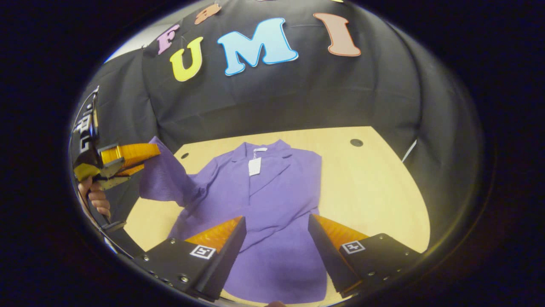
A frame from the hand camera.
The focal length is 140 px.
[request] Where along the depth axis is the white tag at column 254, row 166, counting from the camera?
[reply] 45.5 centimetres
[request] is the surface at column 306, row 122 further away than 26 centimetres from cam
[reply] yep
[request] Estimate the camera's range to the surface at column 217, row 170.
[reply] 46.3 centimetres
[request] Depth check: is the surface at column 248, row 205 in front of the surface at column 164, row 100 from the camera's point of view?
[reply] yep
[request] Judging by depth only, is the surface at column 307, row 184 nearer to the viewer than the surface at column 299, row 212?
[reply] nope
[request] How far does the camera sit from the surface at column 252, row 86?
[reply] 53.2 centimetres
